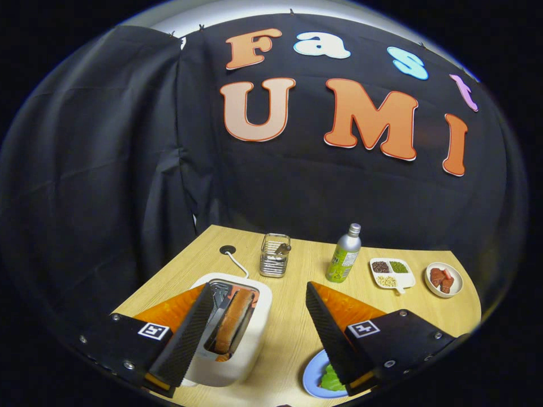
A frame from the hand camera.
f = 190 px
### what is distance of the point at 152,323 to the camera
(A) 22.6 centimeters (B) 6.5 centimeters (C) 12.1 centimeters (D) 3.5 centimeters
B

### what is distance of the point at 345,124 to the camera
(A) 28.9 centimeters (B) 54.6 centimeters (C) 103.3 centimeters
B

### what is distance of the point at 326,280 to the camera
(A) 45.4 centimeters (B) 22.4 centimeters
A

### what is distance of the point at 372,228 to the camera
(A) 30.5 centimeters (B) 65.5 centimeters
B

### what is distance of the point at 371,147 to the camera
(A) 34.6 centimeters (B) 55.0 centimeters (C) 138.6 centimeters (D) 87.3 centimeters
B

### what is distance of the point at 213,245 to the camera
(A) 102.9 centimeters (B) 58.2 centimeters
B

